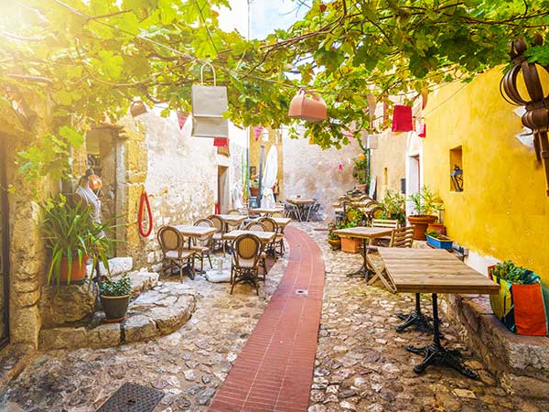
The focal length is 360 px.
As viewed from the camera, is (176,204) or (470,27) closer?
(470,27)

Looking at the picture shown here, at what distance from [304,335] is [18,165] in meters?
3.35

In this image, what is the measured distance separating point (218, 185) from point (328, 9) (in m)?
9.33

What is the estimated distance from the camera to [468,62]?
2346 millimetres

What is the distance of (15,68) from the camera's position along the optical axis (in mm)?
2605

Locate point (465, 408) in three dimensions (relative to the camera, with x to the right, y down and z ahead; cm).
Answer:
(142, 152, 276)

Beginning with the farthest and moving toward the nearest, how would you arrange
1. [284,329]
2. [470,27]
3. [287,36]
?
1. [284,329]
2. [287,36]
3. [470,27]

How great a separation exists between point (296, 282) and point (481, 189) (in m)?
3.21

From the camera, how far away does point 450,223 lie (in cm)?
540

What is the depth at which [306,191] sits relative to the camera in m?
16.3

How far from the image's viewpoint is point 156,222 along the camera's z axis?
641cm

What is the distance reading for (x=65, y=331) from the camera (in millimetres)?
3518

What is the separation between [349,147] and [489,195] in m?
12.4

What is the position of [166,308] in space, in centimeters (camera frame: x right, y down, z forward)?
(-130, 122, 420)

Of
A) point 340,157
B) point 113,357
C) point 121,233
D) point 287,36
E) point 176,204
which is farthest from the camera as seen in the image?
point 340,157

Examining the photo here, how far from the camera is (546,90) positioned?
9.97 feet

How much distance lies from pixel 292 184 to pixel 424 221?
10.6 metres

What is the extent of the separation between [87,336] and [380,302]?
3.77 m

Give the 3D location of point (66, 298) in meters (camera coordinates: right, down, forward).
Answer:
(-2.16, 0.95, 3.59)

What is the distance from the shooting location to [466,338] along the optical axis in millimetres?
3845

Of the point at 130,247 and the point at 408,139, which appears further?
the point at 408,139

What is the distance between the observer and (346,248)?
880 cm
